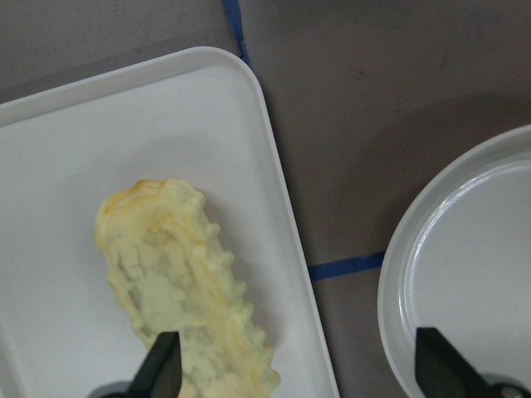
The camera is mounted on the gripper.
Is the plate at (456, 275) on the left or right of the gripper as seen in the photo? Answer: right
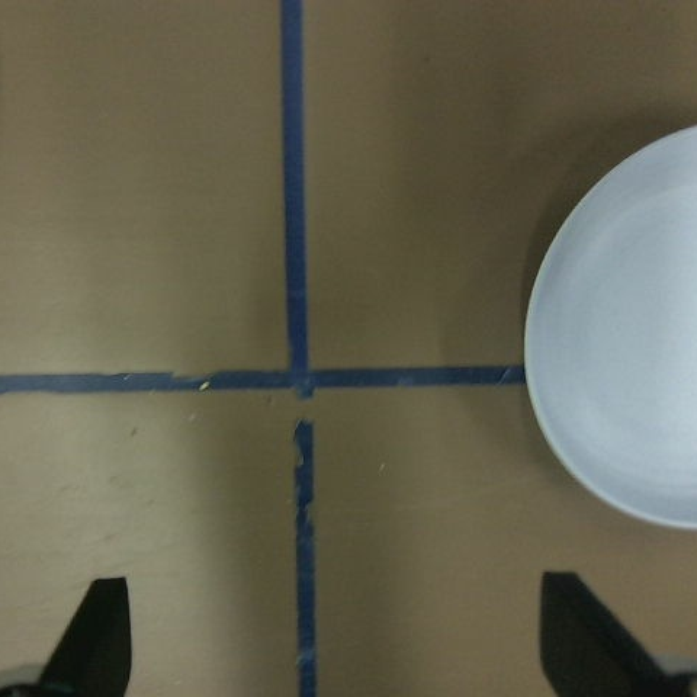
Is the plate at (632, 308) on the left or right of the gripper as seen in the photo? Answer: right
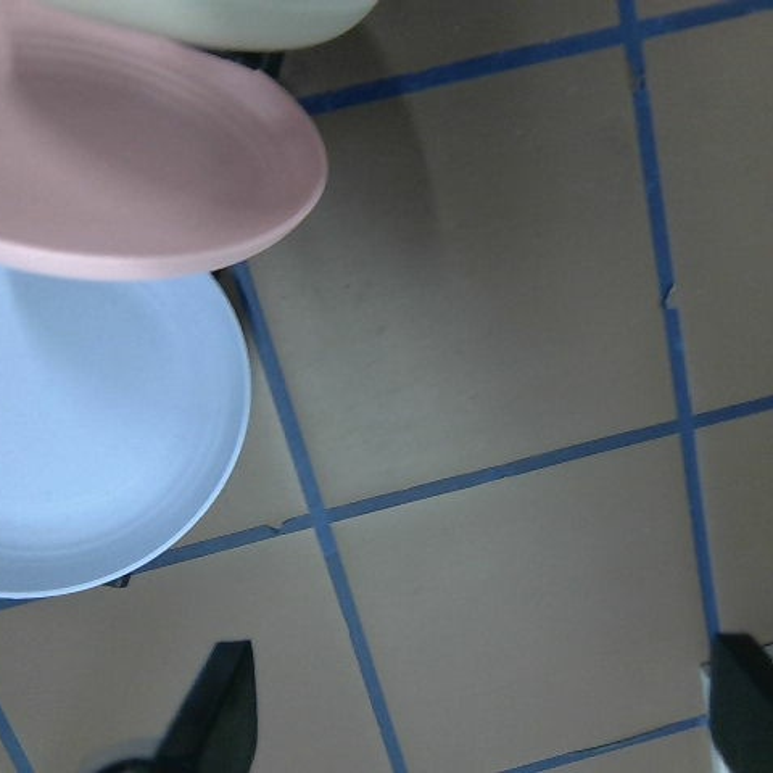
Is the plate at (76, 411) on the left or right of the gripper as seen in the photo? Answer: left
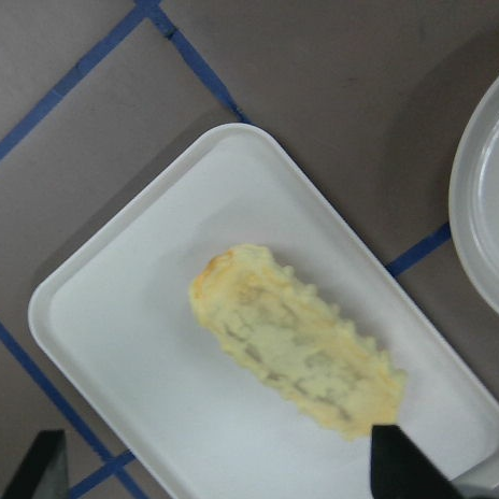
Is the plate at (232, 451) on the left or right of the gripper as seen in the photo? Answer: right
